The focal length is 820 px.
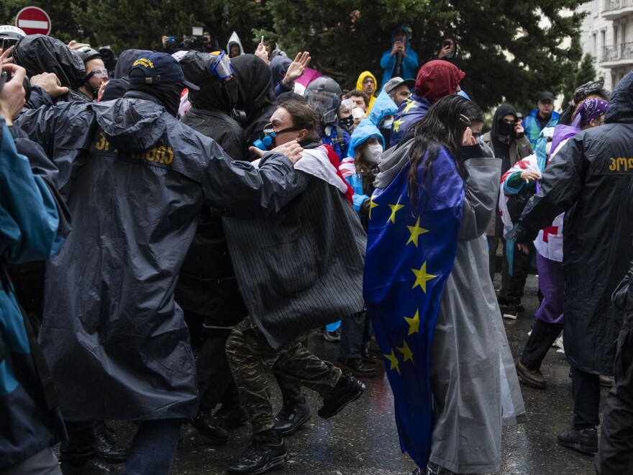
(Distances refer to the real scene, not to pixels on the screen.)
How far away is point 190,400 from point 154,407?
17 cm

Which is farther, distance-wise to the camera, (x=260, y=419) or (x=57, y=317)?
(x=260, y=419)

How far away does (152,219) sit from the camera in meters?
3.42

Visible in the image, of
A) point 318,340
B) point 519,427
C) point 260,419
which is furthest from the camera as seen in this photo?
point 318,340

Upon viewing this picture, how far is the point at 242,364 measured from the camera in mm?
4352

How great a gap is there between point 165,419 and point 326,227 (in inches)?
58.0

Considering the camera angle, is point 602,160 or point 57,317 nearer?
point 57,317

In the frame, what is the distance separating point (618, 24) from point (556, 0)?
4666cm

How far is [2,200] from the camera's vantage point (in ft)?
7.78

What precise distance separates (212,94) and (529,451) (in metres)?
2.76

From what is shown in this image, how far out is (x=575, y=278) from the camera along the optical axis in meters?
4.82

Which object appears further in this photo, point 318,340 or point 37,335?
point 318,340

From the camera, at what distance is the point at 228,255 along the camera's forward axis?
4.44 m

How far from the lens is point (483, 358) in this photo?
12.5ft

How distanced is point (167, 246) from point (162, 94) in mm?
740

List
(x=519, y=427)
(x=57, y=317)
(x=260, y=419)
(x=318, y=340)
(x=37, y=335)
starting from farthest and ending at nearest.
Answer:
(x=318, y=340), (x=519, y=427), (x=260, y=419), (x=57, y=317), (x=37, y=335)

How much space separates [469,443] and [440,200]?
44.3 inches

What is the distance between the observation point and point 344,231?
178 inches

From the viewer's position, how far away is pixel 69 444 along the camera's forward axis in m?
3.95

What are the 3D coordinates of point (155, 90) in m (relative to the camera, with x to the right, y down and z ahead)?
(-0.73, -0.67, 3.70)

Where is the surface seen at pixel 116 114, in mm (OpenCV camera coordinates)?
(-837, -517, 3420)

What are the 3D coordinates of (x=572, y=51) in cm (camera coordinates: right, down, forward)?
(383, -278, 1218)

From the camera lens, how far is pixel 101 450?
455 cm
